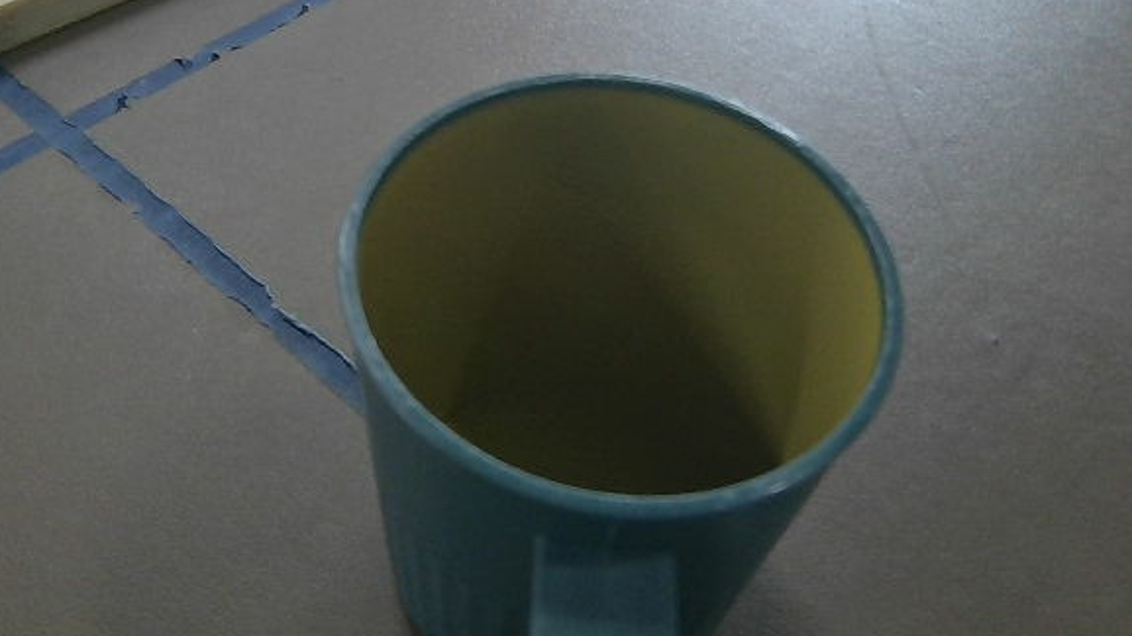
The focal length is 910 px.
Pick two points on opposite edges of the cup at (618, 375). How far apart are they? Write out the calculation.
True size ≈ 7.7 cm
Edges: (367, 423), (901, 323)
Apparent size = √((901 − 367)² + (423 − 323)²) = 543 px
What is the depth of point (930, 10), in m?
0.36
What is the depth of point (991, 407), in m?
0.23
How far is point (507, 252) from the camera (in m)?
0.18
